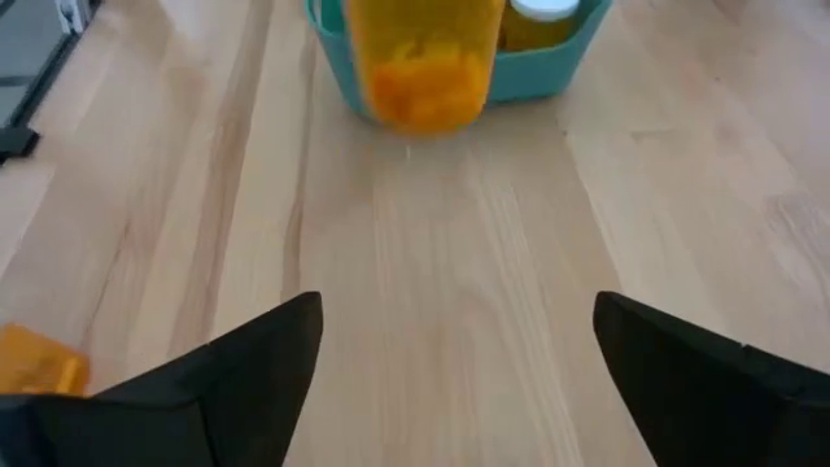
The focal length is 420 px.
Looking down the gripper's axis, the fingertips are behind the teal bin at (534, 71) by 22 cm.
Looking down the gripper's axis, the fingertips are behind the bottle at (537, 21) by 22 cm.
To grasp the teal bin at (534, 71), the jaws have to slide right.
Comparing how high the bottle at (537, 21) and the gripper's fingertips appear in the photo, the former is higher.
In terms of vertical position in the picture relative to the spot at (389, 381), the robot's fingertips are further up.
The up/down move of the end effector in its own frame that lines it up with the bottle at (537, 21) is 9 cm up.
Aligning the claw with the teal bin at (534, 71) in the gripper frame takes 7 cm to the right and 6 cm up.
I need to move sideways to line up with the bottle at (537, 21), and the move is 7 cm to the right.
